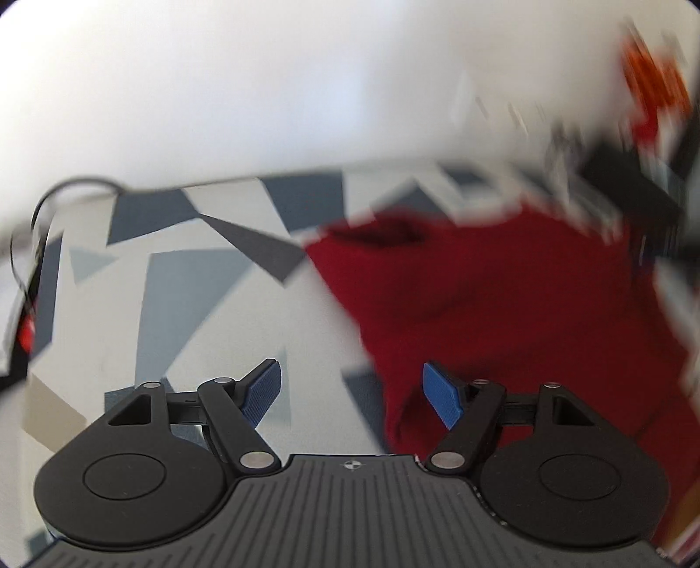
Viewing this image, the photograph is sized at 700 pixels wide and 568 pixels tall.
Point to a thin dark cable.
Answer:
(39, 210)

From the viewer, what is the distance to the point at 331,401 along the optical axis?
0.205 meters

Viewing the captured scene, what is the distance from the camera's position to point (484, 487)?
0.050 m

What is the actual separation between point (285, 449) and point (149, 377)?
0.360 feet

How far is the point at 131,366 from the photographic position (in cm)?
19.5

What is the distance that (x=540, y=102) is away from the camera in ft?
1.477

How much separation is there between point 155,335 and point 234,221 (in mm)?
143

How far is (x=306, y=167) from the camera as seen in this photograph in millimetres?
388

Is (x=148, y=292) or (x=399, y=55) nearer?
(x=148, y=292)

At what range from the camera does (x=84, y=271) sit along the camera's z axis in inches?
9.27

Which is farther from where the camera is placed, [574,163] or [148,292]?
[574,163]

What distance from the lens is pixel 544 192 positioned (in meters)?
0.504

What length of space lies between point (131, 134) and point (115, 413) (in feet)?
0.999

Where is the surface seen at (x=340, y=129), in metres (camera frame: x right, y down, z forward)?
(-0.014, -0.192, 0.362)

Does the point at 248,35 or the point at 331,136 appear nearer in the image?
the point at 248,35

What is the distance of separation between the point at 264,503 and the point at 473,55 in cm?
50.8

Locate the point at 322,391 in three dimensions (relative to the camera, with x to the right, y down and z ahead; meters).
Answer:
(-0.019, 0.069, 0.209)

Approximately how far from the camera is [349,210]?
1.150ft
